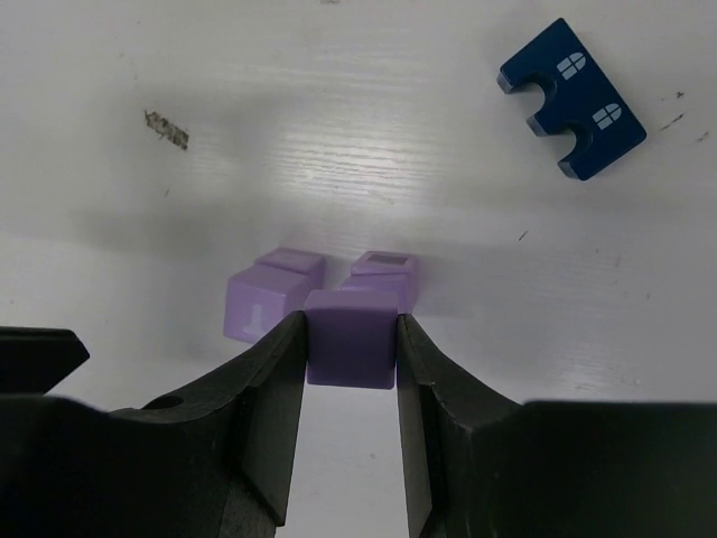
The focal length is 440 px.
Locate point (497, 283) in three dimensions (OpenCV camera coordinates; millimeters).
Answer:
(68, 9, 230)

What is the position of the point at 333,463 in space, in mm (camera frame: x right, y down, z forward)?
(-23, 126, 280)

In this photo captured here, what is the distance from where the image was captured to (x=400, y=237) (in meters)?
0.236

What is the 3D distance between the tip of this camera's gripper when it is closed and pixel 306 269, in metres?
0.079

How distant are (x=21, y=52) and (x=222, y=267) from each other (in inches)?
6.87

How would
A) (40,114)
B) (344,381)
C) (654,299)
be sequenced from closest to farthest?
(344,381), (654,299), (40,114)

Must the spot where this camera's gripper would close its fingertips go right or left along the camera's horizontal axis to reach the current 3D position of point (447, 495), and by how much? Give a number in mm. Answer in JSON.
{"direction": "right", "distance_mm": 17}

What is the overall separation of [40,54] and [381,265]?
239mm

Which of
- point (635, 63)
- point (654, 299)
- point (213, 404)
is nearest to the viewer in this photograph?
point (213, 404)

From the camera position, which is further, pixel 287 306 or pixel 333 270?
pixel 333 270

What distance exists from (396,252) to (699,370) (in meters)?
0.164

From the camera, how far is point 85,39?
24.9 centimetres

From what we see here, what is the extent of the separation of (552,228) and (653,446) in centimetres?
20.2

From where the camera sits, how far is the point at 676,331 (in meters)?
0.216

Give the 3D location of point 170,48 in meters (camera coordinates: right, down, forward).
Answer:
(-0.109, -0.119, 0.239)

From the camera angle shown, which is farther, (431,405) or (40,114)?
(40,114)

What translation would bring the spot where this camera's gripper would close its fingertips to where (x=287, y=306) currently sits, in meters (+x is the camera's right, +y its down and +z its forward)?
(-0.030, -0.001, 0.046)

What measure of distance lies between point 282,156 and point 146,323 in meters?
0.147

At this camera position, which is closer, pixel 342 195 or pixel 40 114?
pixel 342 195

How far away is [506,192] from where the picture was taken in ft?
0.717

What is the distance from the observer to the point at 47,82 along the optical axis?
0.260m

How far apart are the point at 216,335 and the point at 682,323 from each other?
259 mm

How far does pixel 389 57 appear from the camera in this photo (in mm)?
216

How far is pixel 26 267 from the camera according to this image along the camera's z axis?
0.976ft

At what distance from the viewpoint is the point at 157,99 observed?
24.8 centimetres

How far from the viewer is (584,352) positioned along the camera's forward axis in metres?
0.229

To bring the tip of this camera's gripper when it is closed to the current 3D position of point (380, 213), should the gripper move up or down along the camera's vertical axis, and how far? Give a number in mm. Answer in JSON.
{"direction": "up", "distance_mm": 47}
